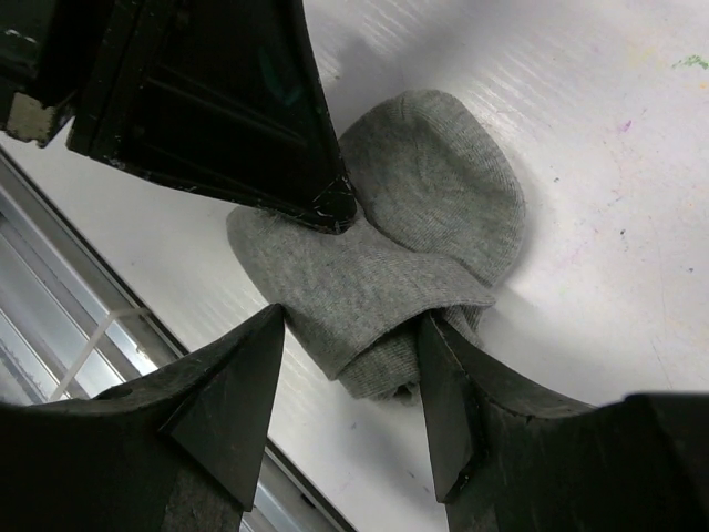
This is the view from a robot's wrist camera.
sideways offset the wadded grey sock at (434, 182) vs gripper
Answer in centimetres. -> 3.1 cm right.
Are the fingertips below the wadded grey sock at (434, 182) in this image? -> Yes.
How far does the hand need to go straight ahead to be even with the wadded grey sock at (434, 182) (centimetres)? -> 4.4 cm.
